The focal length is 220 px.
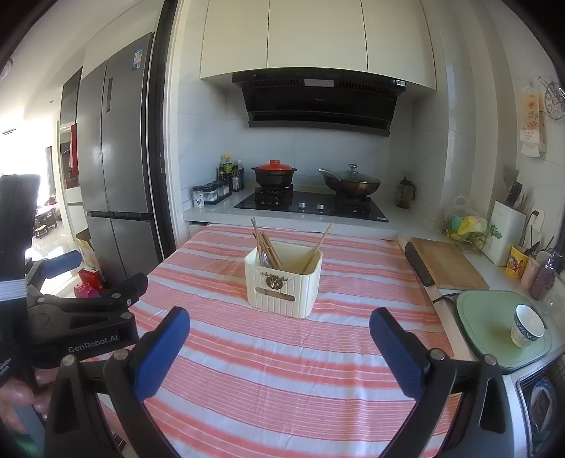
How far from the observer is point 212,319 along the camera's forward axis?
0.458 m

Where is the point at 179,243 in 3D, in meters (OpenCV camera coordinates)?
(-0.527, 0.071, 1.032)

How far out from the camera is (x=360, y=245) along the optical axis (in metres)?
0.839

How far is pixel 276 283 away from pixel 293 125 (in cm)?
112.5

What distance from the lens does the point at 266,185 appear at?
1168 mm

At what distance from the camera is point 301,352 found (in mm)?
386

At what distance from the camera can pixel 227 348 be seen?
1.266 ft

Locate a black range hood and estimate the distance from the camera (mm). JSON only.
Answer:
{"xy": [318, 101], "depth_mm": 1086}

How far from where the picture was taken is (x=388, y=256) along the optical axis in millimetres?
753

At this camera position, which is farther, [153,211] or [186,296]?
[153,211]

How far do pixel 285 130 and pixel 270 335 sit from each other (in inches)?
49.94

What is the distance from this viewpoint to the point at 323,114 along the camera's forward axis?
115.9 centimetres

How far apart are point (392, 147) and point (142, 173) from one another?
4.867 feet

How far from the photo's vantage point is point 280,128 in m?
1.340

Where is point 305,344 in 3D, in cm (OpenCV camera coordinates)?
(4.8, 23.9, 40.4)

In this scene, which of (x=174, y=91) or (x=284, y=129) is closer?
(x=174, y=91)

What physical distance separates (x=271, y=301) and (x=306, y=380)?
203 mm

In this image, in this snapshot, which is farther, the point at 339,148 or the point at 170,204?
the point at 339,148
